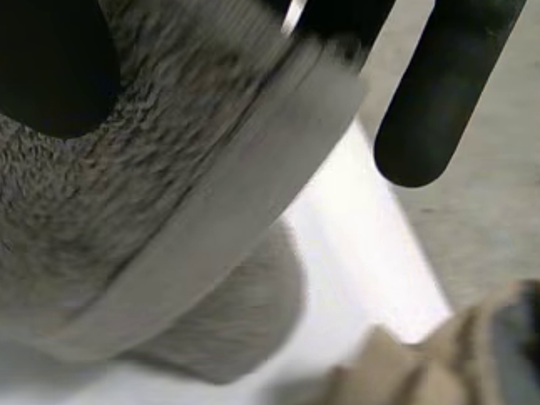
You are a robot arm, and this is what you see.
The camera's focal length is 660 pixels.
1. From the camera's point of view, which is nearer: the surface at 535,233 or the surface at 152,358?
the surface at 152,358
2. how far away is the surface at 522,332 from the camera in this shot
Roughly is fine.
23 cm
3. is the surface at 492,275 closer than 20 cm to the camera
no
